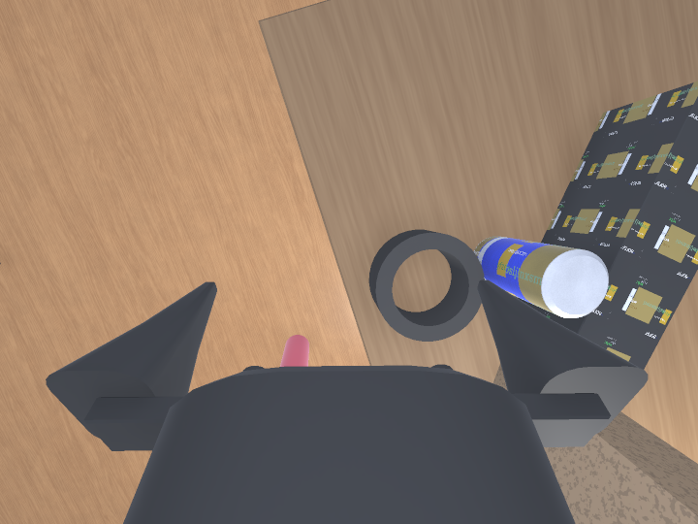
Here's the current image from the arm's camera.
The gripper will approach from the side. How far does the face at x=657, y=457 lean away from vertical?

~0°

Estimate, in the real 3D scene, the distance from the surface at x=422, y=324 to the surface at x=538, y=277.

~12.0 cm

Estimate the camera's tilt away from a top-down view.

~10°

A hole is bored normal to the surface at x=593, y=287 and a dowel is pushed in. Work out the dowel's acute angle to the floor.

~90°

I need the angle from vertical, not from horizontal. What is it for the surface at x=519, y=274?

~0°

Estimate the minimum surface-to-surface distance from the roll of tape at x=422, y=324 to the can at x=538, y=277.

~0.7 cm

